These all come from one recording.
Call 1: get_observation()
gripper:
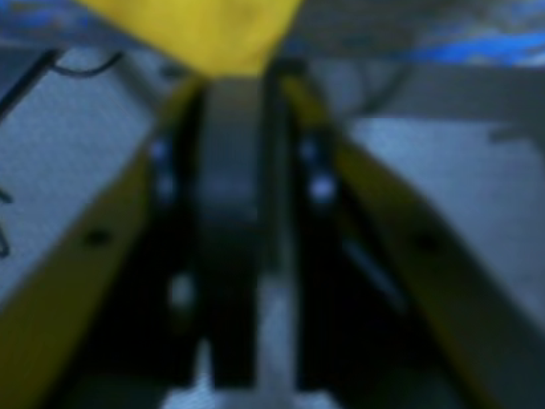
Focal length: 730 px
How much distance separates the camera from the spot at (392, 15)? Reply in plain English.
Around 173 millimetres.
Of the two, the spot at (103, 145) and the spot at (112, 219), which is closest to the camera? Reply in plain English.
That's the spot at (112, 219).
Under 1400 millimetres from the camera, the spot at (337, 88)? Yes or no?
Yes.
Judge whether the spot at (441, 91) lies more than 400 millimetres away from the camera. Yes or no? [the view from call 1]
Yes.
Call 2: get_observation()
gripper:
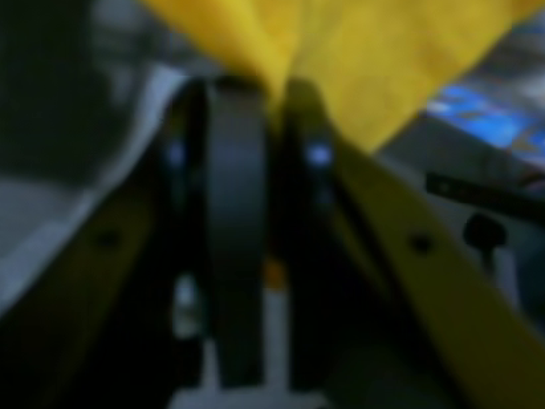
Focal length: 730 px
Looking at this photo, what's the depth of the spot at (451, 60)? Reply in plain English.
The spot at (451, 60) sits about 131 millimetres away.
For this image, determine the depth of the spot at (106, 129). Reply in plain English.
869 millimetres or so.
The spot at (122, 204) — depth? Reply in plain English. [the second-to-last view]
That's 88 millimetres.
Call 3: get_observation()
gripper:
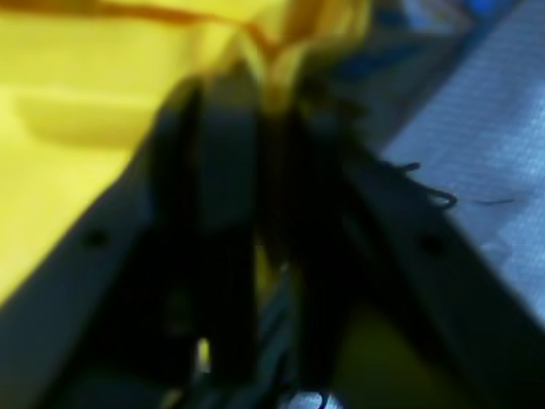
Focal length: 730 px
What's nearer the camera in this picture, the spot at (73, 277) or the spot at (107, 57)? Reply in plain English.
It's the spot at (73, 277).
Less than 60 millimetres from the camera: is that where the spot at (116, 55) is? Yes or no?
No.
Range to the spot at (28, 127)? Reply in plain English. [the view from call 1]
Somewhere near 821 millimetres.
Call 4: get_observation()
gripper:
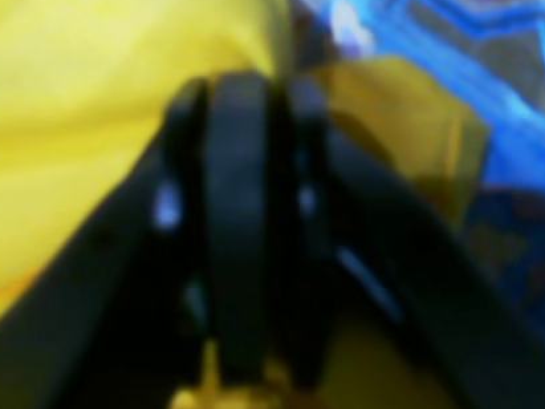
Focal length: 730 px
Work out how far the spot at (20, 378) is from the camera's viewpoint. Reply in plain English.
The depth is 65 millimetres.
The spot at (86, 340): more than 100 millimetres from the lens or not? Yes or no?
No.
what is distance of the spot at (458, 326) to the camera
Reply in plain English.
Its depth is about 70 millimetres.
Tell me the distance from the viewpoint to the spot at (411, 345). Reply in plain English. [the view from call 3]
Somewhere near 71 millimetres.
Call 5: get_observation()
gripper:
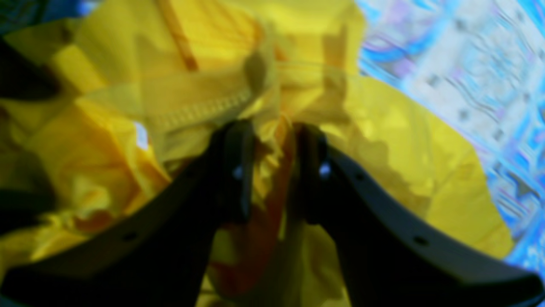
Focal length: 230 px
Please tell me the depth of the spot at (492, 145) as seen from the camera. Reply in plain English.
About 161 millimetres.
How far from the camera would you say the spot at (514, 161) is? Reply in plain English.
Maybe 168 millimetres.
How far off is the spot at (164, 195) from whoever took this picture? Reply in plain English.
Looks like 73 millimetres.
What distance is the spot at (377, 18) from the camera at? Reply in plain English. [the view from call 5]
It's about 129 millimetres away.
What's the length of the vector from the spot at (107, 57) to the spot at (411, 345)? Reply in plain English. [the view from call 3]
Around 76 millimetres, point to point.
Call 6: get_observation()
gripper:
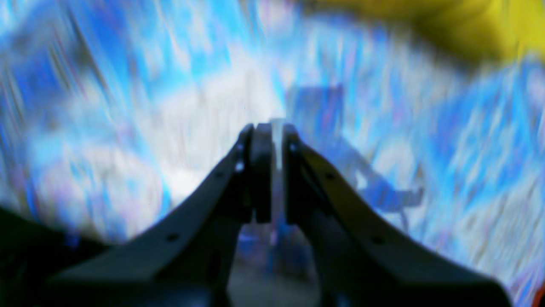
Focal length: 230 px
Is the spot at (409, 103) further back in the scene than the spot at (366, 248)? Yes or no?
Yes.
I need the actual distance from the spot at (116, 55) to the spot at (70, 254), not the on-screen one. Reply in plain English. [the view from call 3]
Straight line: 53 millimetres.
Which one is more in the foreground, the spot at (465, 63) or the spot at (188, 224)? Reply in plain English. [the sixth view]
Going with the spot at (188, 224).
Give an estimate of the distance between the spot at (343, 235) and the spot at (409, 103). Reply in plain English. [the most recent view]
It's about 156 millimetres.
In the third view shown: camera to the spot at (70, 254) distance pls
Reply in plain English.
I'd say 79 millimetres.
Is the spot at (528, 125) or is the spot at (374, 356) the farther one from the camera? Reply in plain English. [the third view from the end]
The spot at (528, 125) is further.
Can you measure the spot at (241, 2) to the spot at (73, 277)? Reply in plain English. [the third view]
About 54 millimetres, straight-line.
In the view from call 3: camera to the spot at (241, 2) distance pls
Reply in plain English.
110 millimetres or so.
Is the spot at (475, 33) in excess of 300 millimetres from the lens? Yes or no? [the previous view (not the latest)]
No.
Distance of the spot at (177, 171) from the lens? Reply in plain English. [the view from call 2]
94 millimetres.
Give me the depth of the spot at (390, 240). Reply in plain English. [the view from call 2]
About 81 millimetres from the camera.
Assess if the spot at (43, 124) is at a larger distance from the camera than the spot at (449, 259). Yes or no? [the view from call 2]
Yes.
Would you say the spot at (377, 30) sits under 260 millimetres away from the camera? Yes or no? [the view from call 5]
Yes.
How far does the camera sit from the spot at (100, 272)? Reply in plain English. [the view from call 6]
Approximately 44 millimetres.
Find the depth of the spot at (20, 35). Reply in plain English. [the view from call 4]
It's 147 millimetres away.
